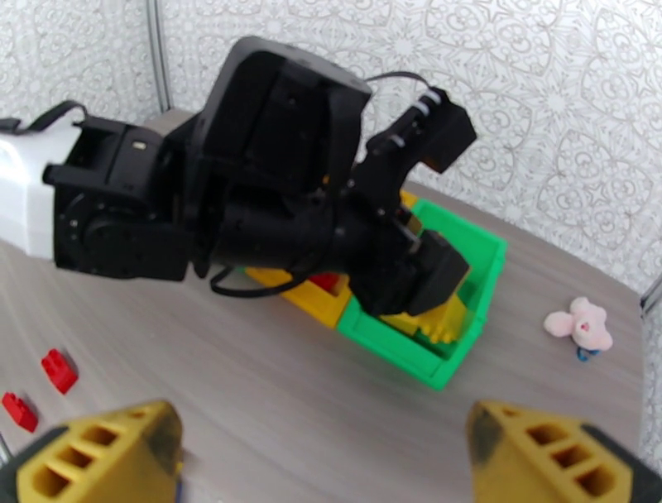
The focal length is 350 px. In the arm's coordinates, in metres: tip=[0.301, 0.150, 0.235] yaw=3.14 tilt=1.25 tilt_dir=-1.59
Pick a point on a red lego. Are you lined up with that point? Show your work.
Red lego: pixel (60, 372)
Going straight down, the gripper lands at: (322, 488)
Error right in the image ~ -0.294 m
Error up in the image ~ 0.073 m
Image right, in the arm's axes = (cos(yaw), sin(yaw)) = (cos(3.14), sin(3.14)) = (-1.000, 0.002)
Image up, in the arm's axes = (-sin(yaw), cos(yaw)) = (-0.002, -1.000)
Move = error right * image right + error up * image up = -0.294 * (-1.000, 0.002) + 0.073 * (-0.002, -1.000) = (0.294, -0.074) m
Target = tip + move = (0.301, 0.150) + (0.294, -0.074) = (0.595, 0.076) m
Length of the move = sqrt(0.294**2 + (-0.074)**2) = 0.303 m
Lined up (within 0.02 m)? 0.303 >= 0.02, so no
